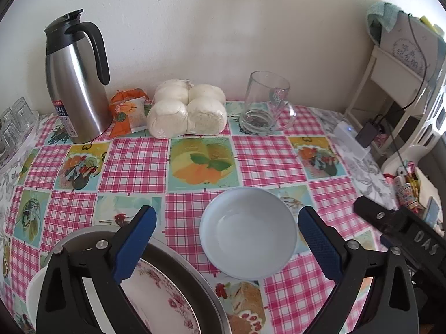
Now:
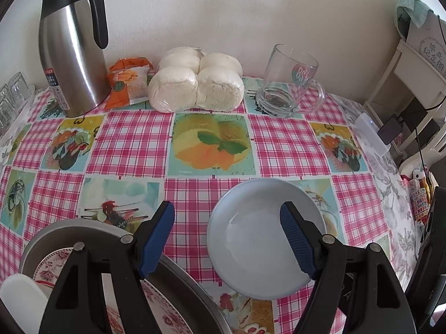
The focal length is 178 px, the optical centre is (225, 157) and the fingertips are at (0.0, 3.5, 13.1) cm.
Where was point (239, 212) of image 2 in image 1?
[225, 216]
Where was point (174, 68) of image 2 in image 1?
[167, 101]
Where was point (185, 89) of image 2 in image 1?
[177, 119]
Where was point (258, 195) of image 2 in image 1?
[239, 202]
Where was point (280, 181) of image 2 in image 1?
[258, 190]
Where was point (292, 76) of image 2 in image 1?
[270, 97]
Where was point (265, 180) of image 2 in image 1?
[244, 189]
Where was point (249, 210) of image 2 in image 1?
[233, 213]
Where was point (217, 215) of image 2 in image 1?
[206, 220]
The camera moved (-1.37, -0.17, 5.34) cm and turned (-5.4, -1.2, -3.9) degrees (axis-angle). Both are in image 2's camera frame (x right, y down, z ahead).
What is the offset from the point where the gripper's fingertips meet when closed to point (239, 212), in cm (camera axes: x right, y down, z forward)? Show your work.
Same point in image 1: (225, 216)
Lens distortion: small
Without the rotation = (225, 216) rotated by (5.4, 1.2, 3.9) degrees = (225, 198)
Shift in x = 225 - 239 = -14 px
Pixels from centre = 225 - 225 = 0 px
Depth = (focal length * move right - pixels from centre * move ahead) / shift = (178 * (-1.37) - 0 * 5.34) / (-14) = (-243.86 - 0) / (-14) = -243.86 / (-14) = 17.4 cm
Right of the camera ~ 1.4 cm
Down from the camera ~ 5.6 cm
From the fingertips = (right, down, depth) - fingertips = (1.4, 5.6, 17.4) - (0.0, 3.5, 13.1) = (1.4, 2.1, 4.3) cm
If I closed now, would that point be between the fingertips? no
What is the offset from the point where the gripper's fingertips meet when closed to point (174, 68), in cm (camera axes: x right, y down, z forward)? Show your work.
Same point in image 1: (167, 101)
Lens distortion: too large to triangulate
Depth by eye ~ 22.7 cm
Right of the camera ~ -7.5 cm
Down from the camera ~ -13.1 cm
From the fingertips = (right, down, depth) - fingertips = (-7.5, -13.1, 22.7) - (0.0, 3.5, 13.1) = (-7.5, -16.6, 9.6) cm
If I closed now, would that point be between the fingertips? no
